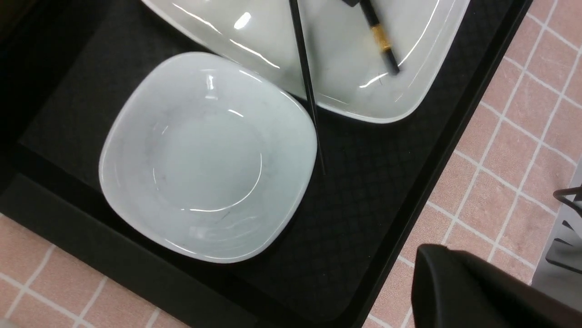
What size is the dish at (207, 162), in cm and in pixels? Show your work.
Real size ≈ 12.9 cm
Edges: (121, 110), (296, 208)
Size in the image = sqrt((296 - 121)^2 + (208 - 110)^2) = 201 px
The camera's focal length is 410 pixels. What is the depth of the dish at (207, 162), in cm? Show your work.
Distance from the camera = focal length * real size / size in the image = 410 * 12.9 / 201 = 26.3 cm
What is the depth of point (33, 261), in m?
0.27
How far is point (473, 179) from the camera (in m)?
0.34
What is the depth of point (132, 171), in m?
0.27
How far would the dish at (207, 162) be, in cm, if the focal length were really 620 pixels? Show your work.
Distance from the camera = focal length * real size / size in the image = 620 * 12.9 / 201 = 39.8 cm
